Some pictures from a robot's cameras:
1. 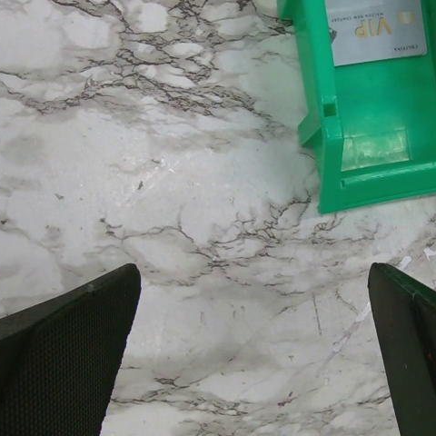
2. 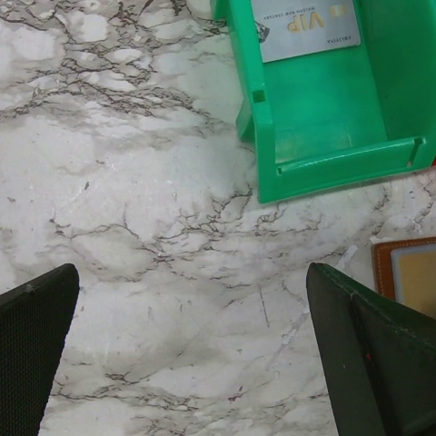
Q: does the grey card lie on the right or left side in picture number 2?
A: Right
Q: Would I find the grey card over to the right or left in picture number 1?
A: Right
